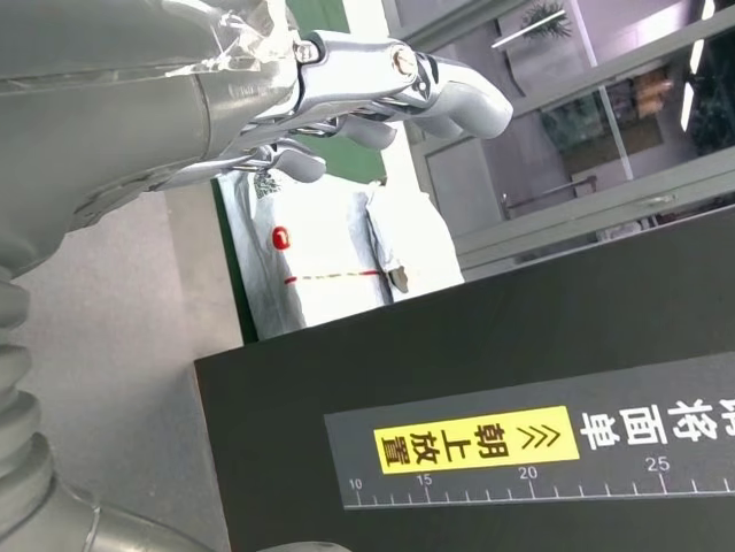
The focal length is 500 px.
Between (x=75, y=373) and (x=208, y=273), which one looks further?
(x=208, y=273)

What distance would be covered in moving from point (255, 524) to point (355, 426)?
0.091 m

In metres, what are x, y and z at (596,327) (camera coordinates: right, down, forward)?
(0.084, 0.019, 0.180)

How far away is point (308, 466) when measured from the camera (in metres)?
0.250

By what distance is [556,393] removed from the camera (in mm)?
188

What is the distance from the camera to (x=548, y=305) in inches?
7.44

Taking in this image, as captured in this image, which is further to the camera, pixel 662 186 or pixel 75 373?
pixel 662 186

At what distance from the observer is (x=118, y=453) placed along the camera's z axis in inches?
9.42

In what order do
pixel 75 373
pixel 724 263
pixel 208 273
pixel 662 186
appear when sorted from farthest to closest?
pixel 662 186 → pixel 208 273 → pixel 75 373 → pixel 724 263

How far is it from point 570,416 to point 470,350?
4.5 cm

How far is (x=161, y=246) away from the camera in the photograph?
299 millimetres

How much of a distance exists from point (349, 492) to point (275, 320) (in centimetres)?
16.9

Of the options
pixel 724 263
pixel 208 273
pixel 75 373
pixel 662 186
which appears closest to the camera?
pixel 724 263

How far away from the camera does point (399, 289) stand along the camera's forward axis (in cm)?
43.5

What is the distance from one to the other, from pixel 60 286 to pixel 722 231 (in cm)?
27.6

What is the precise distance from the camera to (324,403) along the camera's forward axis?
0.803 feet

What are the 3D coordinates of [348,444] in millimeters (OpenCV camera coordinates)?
(-9, 80, 237)

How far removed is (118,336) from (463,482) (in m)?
0.185

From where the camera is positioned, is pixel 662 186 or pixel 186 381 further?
pixel 662 186

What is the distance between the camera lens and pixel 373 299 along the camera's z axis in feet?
1.403

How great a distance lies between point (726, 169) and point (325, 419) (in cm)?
232.4

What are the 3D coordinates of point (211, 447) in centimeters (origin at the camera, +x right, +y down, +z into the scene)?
(-9.0, 9.9, 28.7)

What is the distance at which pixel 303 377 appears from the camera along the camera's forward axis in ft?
0.825
